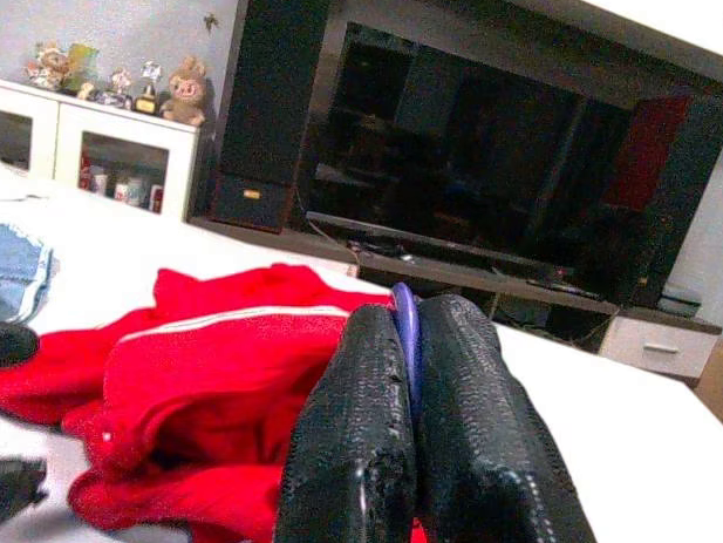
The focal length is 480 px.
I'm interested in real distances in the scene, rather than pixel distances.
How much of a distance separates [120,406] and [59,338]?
155mm

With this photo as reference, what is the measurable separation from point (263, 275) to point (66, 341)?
0.893ft

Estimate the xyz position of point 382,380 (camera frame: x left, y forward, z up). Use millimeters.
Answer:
(-3, 65, -15)

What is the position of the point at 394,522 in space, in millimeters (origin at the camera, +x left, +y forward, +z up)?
(-4, 57, -30)

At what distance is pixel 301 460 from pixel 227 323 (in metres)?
0.191

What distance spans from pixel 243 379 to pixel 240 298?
0.998 ft

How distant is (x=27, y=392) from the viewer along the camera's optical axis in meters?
0.264

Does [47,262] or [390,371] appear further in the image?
[47,262]

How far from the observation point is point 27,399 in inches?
10.46

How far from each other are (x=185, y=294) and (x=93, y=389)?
0.655ft

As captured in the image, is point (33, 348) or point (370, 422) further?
point (33, 348)

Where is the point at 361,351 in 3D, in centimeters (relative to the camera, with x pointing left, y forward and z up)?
(0.0, 7.1, -1.2)

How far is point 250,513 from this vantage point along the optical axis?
7.83 inches

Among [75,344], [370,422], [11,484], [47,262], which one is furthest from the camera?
[47,262]

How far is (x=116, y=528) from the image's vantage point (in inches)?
8.68

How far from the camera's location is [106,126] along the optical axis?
1302mm

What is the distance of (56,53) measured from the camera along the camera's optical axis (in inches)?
59.32

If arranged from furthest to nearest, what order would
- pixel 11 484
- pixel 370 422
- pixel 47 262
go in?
pixel 47 262 → pixel 11 484 → pixel 370 422

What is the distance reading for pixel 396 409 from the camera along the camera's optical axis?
0.061 meters

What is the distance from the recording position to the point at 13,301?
435 millimetres

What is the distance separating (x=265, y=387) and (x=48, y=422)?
151 mm

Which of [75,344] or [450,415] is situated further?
[75,344]

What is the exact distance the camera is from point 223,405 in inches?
8.49
